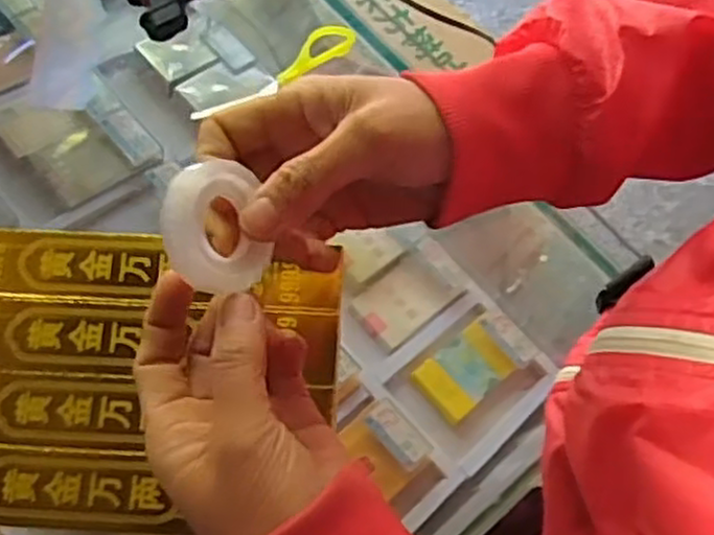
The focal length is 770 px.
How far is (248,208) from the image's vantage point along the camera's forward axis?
0.987 feet

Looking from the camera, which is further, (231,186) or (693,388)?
(231,186)

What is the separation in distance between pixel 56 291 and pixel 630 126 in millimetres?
323

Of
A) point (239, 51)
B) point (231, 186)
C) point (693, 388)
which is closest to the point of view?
point (693, 388)

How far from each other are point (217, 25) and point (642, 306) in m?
0.56

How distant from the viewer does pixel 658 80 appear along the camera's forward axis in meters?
0.31

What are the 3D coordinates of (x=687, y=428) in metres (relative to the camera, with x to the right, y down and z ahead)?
(0.105, 0.052, 0.251)

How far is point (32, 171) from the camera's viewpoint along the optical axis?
0.65 metres

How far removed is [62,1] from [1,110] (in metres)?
0.15

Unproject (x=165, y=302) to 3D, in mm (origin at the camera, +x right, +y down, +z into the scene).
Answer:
(-81, 15, 321)

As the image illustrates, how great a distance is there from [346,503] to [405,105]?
5.98 inches

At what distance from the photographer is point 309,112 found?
0.32 meters

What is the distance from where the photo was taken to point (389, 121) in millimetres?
296

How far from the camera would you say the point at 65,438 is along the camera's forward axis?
0.42 meters

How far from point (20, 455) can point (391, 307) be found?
34.9 centimetres

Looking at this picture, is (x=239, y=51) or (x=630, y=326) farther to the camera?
(x=239, y=51)

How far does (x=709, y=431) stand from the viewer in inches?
9.63

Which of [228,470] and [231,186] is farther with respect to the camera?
[231,186]

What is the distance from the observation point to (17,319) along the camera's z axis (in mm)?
441

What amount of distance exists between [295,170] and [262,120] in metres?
0.04

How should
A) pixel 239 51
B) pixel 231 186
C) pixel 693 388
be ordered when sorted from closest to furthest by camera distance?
pixel 693 388 → pixel 231 186 → pixel 239 51

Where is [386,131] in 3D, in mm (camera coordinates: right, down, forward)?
(10, -51, 293)

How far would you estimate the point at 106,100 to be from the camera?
2.234 ft
